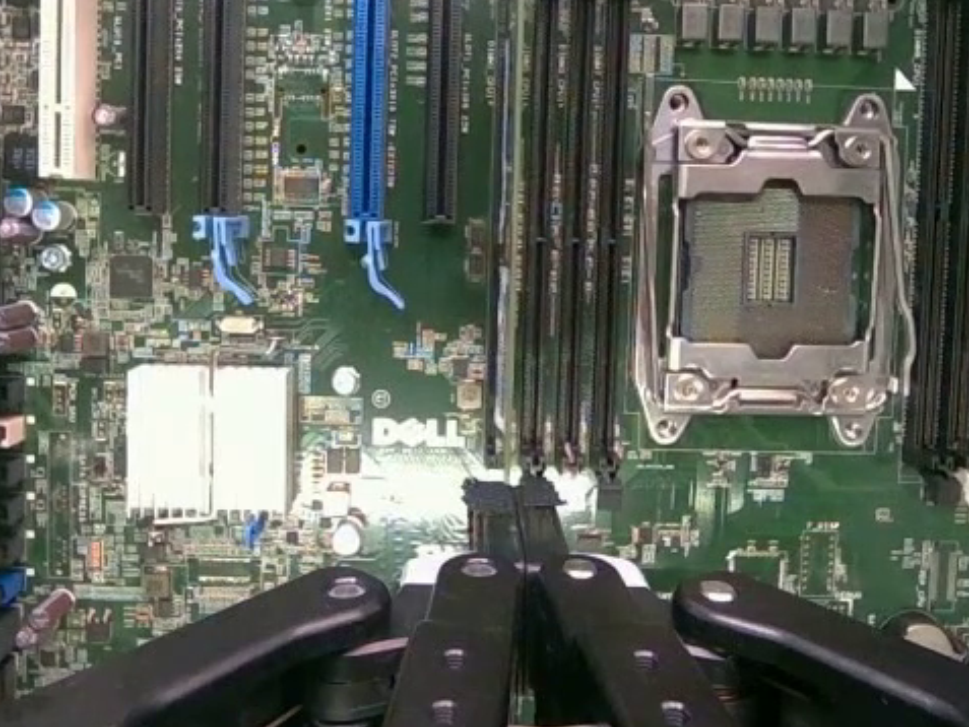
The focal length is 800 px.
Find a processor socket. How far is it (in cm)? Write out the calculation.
Position in the image: (772, 305)
Edge pixels: (773, 412), (776, 124)
Size in pixels = √((776 − 773)² + (412 − 124)²) = 288 px
True size ≈ 8.3 cm
Depth = focal length × true size / size in pixels = 800 × 8.3 / 288 = 23.1 cm
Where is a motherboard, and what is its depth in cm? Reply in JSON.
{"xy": [584, 126], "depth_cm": 22.7}
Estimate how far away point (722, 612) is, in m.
0.096
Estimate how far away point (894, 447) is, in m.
0.236
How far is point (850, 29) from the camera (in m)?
0.224
